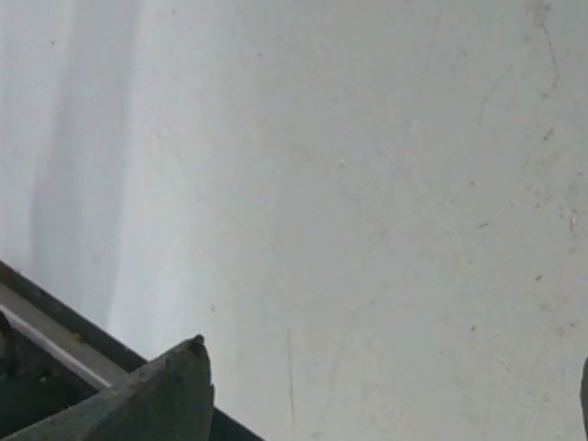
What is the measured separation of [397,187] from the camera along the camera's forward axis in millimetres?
362

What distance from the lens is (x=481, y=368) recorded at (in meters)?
0.34

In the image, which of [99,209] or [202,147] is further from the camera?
[99,209]

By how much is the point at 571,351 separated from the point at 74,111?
362 mm

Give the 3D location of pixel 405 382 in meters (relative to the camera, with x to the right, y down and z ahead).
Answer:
(0.058, 0.082, 0.367)

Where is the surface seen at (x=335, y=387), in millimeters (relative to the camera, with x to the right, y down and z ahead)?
(24, 91, 397)

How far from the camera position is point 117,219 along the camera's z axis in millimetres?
501

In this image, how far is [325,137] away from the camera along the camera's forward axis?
0.39 meters

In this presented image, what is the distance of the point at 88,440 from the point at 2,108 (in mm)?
521

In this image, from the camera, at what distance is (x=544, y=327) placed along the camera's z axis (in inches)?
12.51

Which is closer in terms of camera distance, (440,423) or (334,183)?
(440,423)

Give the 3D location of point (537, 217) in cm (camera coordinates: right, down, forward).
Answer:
(10.8, -0.1, 31.6)

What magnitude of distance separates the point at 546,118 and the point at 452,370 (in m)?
0.13

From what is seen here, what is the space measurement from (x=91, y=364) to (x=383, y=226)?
264 mm

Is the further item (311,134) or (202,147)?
(202,147)

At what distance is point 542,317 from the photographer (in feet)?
1.04

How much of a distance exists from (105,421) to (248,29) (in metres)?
0.34

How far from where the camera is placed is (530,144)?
0.32m

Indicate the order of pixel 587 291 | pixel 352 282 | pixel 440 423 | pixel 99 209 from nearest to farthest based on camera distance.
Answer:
pixel 587 291
pixel 440 423
pixel 352 282
pixel 99 209

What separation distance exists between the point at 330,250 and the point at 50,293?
25.7cm

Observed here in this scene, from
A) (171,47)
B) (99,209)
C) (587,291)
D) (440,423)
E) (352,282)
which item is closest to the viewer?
(587,291)

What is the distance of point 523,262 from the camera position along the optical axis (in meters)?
0.32

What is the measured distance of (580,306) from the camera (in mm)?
306
